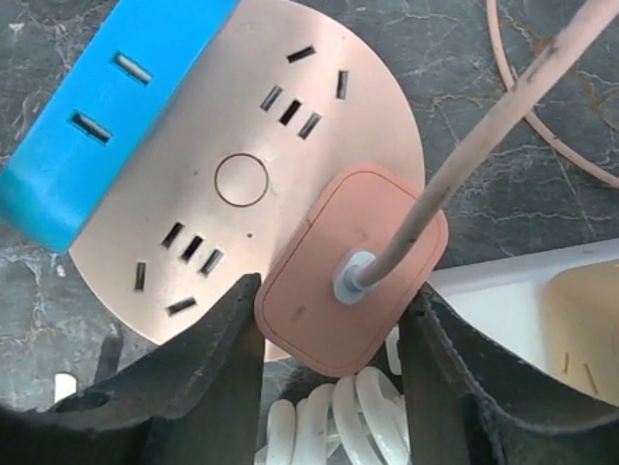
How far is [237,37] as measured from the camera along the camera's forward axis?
161mm

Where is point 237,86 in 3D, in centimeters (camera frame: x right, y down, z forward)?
(-1.9, -4.0, 16.5)

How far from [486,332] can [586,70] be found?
94 millimetres

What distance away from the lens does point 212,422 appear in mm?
84

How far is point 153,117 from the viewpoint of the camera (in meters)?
0.108

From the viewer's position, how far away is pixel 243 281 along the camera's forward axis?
14.0cm

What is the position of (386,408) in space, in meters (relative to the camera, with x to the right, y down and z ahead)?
(0.022, 0.050, 0.173)

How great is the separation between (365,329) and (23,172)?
71 mm

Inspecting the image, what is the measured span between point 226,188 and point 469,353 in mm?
92

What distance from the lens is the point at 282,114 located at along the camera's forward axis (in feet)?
0.541

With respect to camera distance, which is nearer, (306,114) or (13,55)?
(306,114)

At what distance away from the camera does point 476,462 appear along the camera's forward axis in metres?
0.065

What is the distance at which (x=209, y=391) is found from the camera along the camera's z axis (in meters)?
0.083

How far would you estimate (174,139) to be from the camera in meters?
0.167

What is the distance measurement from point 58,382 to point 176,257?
2.56 inches

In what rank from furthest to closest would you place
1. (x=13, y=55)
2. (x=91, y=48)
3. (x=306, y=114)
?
1. (x=13, y=55)
2. (x=306, y=114)
3. (x=91, y=48)

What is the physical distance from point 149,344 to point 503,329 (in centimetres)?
11.0

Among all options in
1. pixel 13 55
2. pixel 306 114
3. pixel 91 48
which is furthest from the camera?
pixel 13 55

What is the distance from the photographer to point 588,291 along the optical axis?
0.142 meters

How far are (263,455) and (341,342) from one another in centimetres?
7.1

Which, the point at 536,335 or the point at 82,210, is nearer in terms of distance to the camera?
the point at 82,210

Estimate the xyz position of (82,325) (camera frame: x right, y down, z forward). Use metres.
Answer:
(-0.072, 0.029, 0.197)
